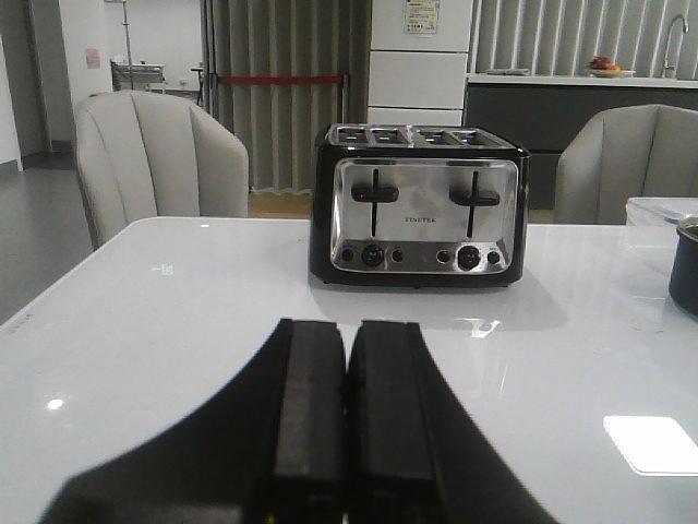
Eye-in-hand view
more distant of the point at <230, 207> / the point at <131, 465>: the point at <230, 207>
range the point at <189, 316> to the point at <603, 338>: 0.434 m
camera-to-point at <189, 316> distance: 0.577 m
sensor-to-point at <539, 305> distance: 0.624 m
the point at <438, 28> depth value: 3.419 m
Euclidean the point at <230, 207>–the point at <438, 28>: 2.336 m
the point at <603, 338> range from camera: 0.552 m
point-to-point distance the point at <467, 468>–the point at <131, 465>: 0.043 m
